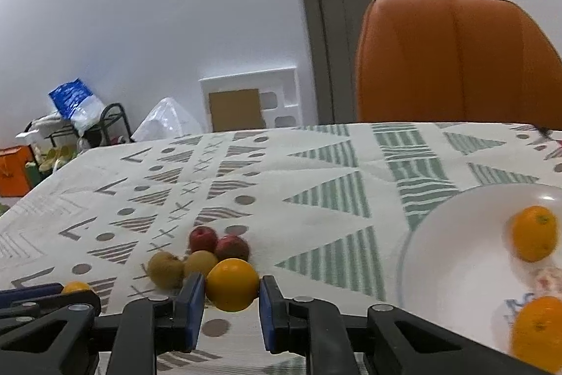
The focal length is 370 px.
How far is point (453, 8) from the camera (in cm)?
57.4
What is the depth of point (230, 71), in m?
1.675
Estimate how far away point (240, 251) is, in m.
0.262
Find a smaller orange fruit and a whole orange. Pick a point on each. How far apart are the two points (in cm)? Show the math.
Smaller orange fruit: at (534, 227), depth ≈ 18.4 cm
Whole orange: at (233, 281), depth ≈ 13.4 cm
Gap across the image ≈ 20.0 cm
Depth gap = 18.4 - 13.4 = 5.0 cm
Total distance = sqrt(gap across the image^2 + depth gap^2) = sqrt(20.0^2 + 5.0^2) = 20.6 cm
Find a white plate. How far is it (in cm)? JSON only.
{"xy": [460, 274], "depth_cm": 20.0}
